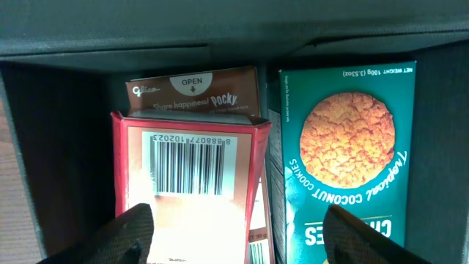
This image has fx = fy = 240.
Input: The teal packet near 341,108: lateral and vertical shift needed to align the TCP?
A) 2.2 inches left; 1.1 inches up
B) 2.2 inches right; 1.1 inches down
C) 2.2 inches left; 1.1 inches down
D) 2.2 inches right; 1.1 inches up
Output: D) 2.2 inches right; 1.1 inches up
Input: Is the red box near 201,204 right of the gripper or left of it?
A) left
B) right
Output: A) left
Input: How far forward along the tool axis does the red box near 201,204 sit relative to the gripper's fingertips (inches)?
Output: 0.3 inches
Input: In the direction the gripper is pointing, how far off is the teal packet?
A) 2.0 inches
B) 3.2 inches
C) 5.1 inches
D) 1.2 inches
Output: A) 2.0 inches
